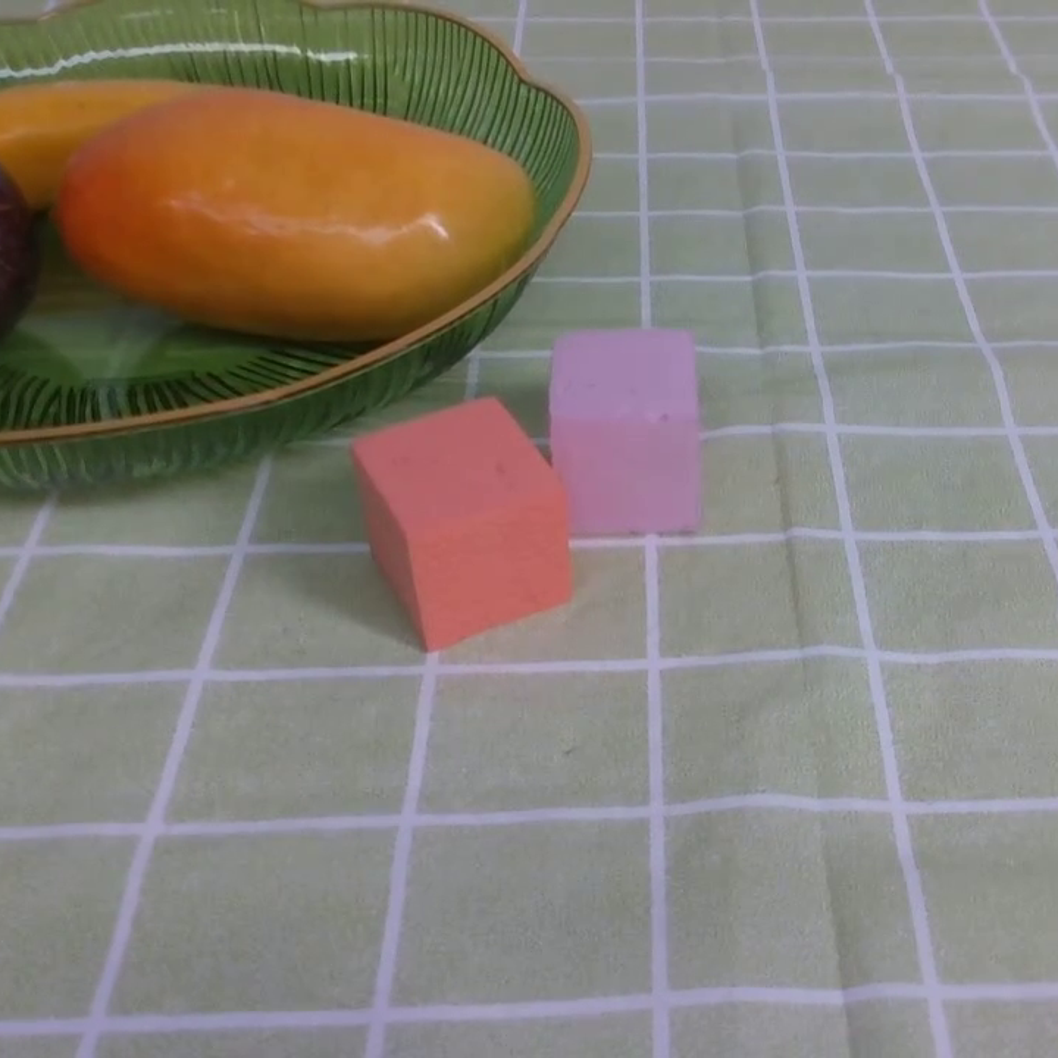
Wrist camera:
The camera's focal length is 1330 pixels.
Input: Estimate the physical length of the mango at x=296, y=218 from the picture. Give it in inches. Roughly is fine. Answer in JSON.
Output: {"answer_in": 5}
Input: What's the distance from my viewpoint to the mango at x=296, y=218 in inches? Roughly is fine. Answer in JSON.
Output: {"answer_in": 13}
